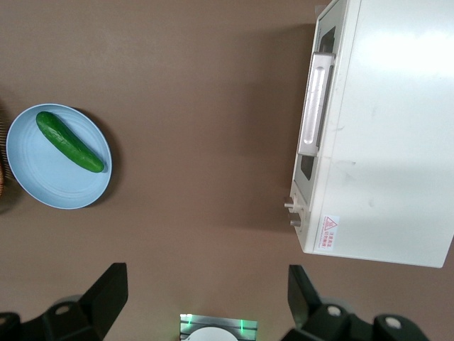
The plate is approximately 22.4 cm in width.
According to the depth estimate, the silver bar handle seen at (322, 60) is 34.0 cm from the camera.
